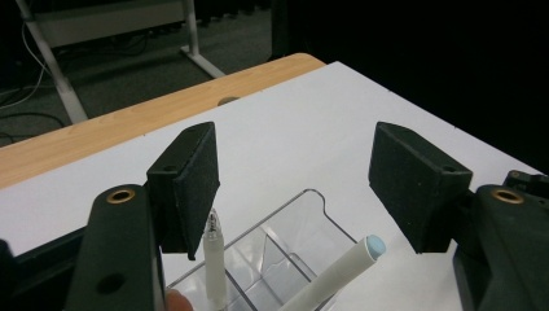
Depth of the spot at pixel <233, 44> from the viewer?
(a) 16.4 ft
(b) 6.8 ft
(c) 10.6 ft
b
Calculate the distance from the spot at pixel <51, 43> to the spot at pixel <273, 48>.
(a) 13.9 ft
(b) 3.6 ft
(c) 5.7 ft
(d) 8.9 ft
b
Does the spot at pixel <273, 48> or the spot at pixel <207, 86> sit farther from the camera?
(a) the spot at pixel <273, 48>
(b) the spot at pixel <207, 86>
a
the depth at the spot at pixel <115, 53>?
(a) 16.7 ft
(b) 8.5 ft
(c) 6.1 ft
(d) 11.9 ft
c
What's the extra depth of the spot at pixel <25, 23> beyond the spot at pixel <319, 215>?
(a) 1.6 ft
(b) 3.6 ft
b
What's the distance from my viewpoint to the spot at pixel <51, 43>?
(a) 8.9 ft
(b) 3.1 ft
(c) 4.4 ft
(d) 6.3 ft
c
